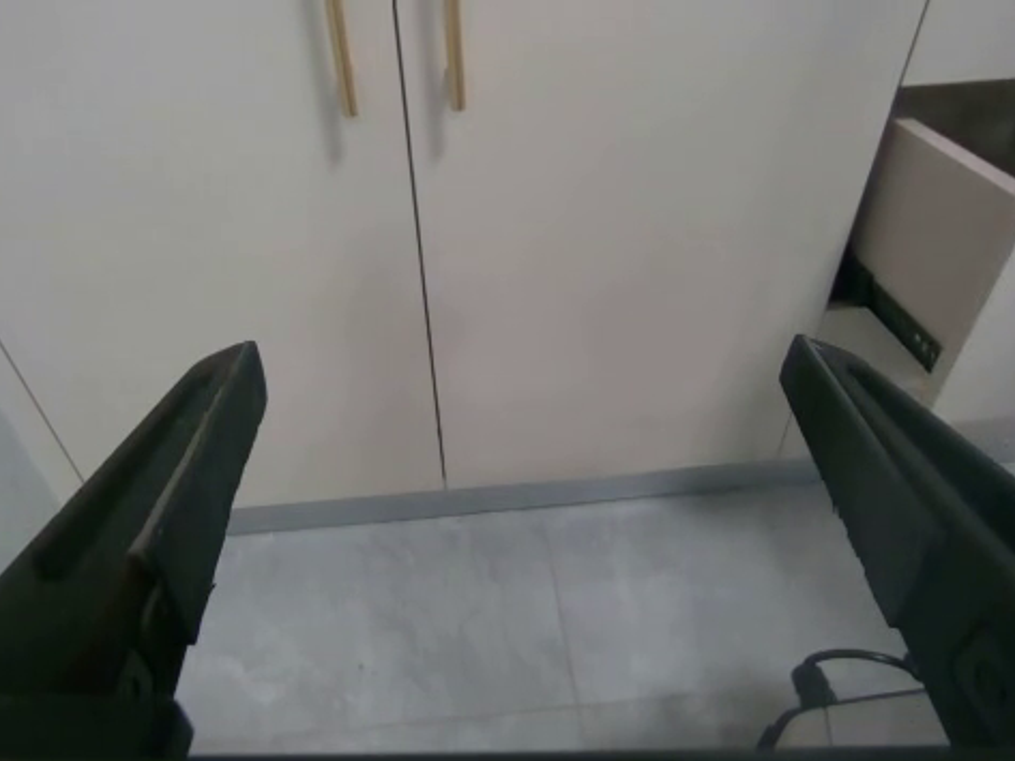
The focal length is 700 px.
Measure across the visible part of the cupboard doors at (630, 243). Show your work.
Physical size: about 41.3 cm
Edges: (421, 243), (844, 243)
Size in the image = 844 - 421 = 423 px
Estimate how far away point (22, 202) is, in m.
0.56
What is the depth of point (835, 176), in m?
0.63
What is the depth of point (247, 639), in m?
0.84
